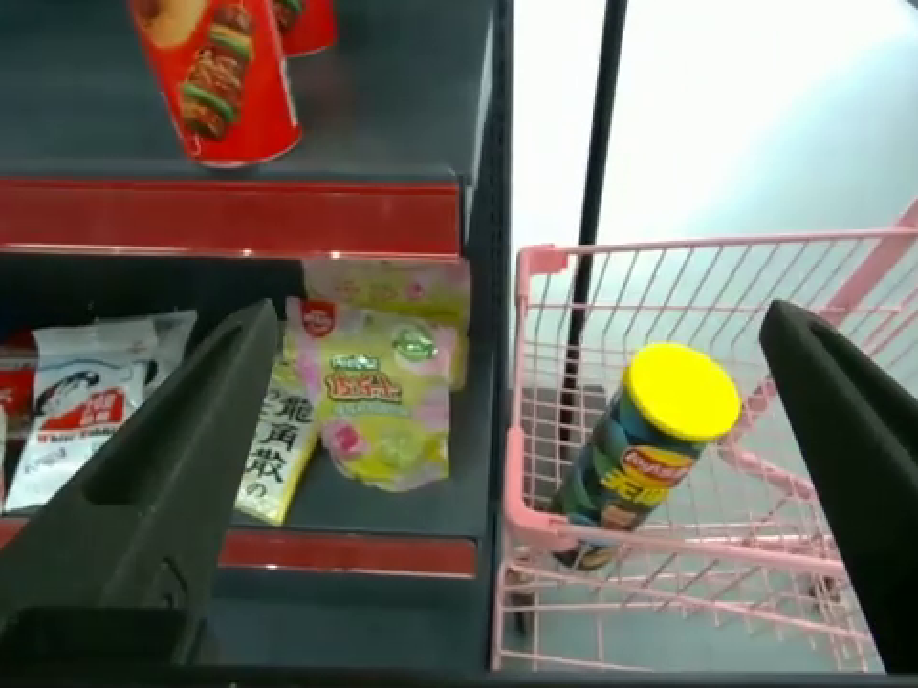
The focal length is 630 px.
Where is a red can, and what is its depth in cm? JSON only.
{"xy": [213, 48], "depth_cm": 29.2}
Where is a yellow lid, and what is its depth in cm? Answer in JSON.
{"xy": [681, 388], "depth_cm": 37.5}
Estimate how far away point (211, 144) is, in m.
0.33
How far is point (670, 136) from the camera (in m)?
2.26
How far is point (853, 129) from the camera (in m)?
2.27
